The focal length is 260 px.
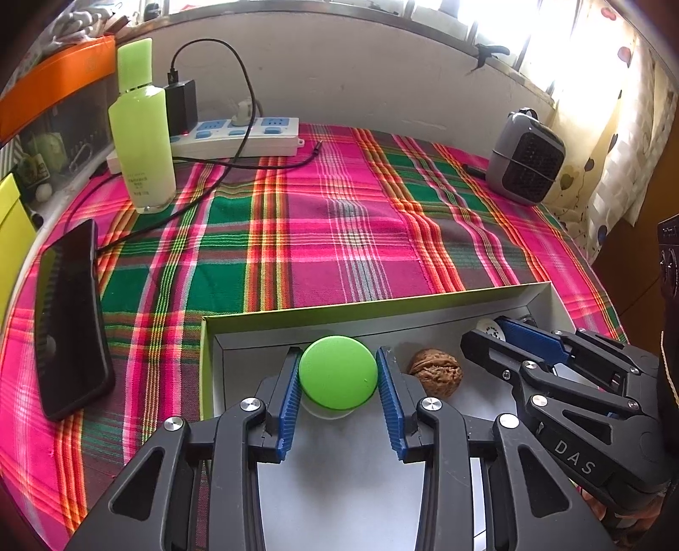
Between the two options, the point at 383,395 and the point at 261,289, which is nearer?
the point at 383,395

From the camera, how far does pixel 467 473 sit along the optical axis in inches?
1.83

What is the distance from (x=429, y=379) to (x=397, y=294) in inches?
2.69

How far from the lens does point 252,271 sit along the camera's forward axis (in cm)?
16.1

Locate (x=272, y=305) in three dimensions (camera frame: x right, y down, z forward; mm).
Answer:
(-39, 10, 149)

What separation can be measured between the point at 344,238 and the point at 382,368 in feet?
0.386

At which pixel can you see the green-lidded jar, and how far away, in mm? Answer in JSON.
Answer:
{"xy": [338, 371], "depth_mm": 101}

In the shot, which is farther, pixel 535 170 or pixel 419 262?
pixel 535 170

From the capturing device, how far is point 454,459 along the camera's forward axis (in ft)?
0.171

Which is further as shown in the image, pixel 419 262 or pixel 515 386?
pixel 419 262

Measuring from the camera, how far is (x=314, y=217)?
20.1 cm

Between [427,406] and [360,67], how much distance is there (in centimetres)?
48.5

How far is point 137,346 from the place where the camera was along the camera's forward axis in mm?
117

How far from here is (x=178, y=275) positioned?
0.491ft

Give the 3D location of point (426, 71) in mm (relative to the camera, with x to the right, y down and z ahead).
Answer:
(158, -394, 333)

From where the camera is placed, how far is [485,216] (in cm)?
26.4

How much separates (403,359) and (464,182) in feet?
0.920

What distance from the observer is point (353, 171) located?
0.262 m
